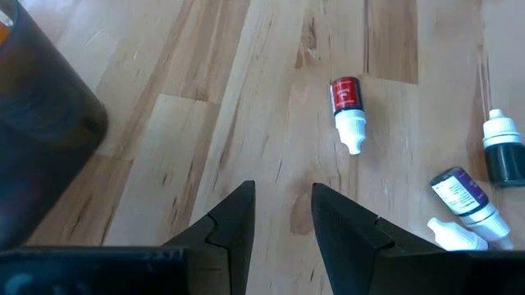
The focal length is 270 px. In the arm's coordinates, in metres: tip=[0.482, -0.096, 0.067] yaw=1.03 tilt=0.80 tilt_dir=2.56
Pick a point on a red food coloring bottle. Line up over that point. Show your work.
Red food coloring bottle: at (347, 114)
Spot straight below the gripper: (279, 219)
Error right in the picture ≈ 0.042 m
Error up in the picture ≈ 0.060 m
Picture right, in the arm's axes = (cos(yaw), sin(yaw)) = (cos(1.03), sin(1.03)) = (0.515, 0.857)
Picture up, in the arm's axes = (-sin(yaw), cos(yaw)) = (-0.857, 0.515)
Move = error right · picture right + error up · picture up = 0.042 · (0.515, 0.857) + 0.060 · (-0.857, 0.515) = (-0.030, 0.067) m
Goal = tip + move = (0.482, -0.096) + (-0.030, 0.067) = (0.452, -0.029) m
Distance to move = √((-0.030)² + 0.067²) = 0.073 m
Lined up already (within 0.02 m)? 0.073 ≥ 0.02, so no
